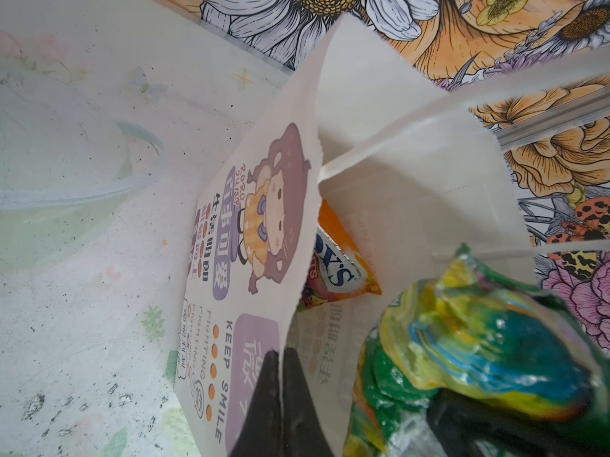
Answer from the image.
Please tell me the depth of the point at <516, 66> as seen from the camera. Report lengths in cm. I'd say 49.0 centimeters.
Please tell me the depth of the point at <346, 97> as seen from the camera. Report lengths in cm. I'd say 13.5 centimeters.
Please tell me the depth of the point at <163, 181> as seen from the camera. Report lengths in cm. I'd say 29.8 centimeters.
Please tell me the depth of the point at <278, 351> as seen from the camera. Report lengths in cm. I'd say 9.2 centimeters.
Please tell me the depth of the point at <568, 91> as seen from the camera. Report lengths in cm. I'd say 55.2 centimeters.
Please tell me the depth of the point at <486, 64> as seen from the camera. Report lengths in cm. I'd say 48.2 centimeters.
